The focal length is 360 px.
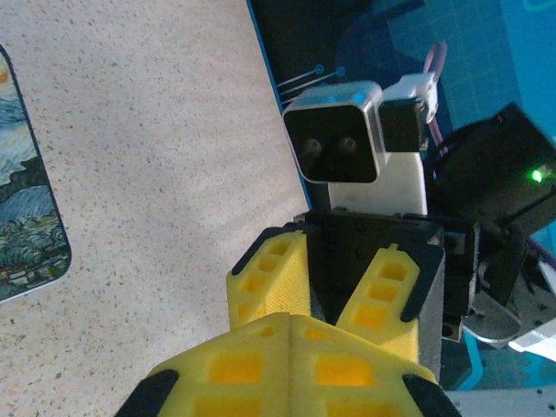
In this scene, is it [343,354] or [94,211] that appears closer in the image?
[343,354]

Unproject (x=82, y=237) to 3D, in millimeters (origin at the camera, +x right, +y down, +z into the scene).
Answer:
(-151, 23, 277)

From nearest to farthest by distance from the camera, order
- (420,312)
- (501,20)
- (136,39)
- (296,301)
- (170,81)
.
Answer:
(420,312) < (296,301) < (136,39) < (170,81) < (501,20)

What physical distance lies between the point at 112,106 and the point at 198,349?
0.32 m

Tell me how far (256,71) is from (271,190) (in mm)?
224

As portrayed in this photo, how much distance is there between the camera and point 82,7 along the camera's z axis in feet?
1.06

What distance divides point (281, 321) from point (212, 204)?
365mm

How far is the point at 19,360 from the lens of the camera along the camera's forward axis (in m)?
0.22

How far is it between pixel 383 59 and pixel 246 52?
251mm

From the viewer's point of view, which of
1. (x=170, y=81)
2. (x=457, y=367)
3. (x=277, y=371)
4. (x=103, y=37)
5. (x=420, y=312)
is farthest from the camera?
(x=457, y=367)

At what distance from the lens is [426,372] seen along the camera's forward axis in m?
0.06

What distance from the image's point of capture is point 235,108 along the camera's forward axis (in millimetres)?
544

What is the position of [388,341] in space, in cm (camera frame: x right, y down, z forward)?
(3.5, 4.2, 11.2)

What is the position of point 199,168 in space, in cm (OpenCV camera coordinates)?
(-9.4, -4.8, 43.0)

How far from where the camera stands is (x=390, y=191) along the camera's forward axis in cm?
18.1

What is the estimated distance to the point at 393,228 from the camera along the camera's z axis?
15.8 cm

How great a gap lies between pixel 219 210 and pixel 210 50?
242 millimetres

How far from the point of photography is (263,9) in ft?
2.34

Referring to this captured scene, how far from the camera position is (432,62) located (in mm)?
202

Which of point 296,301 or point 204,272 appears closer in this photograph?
point 296,301

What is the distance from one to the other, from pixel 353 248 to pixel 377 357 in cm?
11.7

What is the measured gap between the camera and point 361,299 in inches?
5.08

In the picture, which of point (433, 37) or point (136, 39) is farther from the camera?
point (433, 37)
